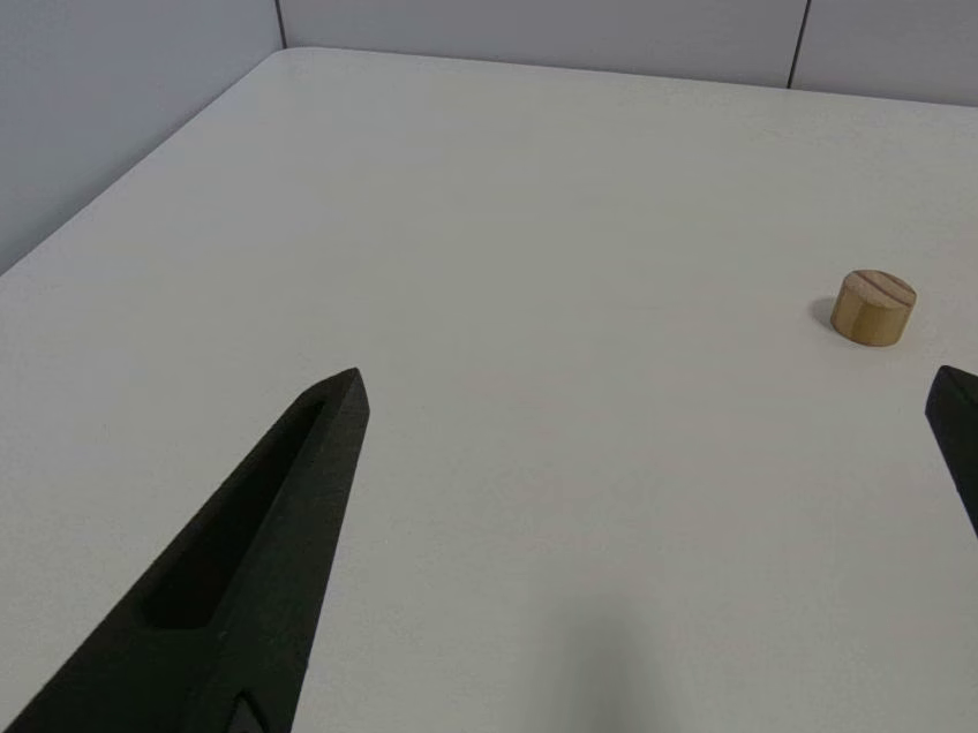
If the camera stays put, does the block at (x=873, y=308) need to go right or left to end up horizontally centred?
left
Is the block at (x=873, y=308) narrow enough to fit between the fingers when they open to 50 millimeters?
yep
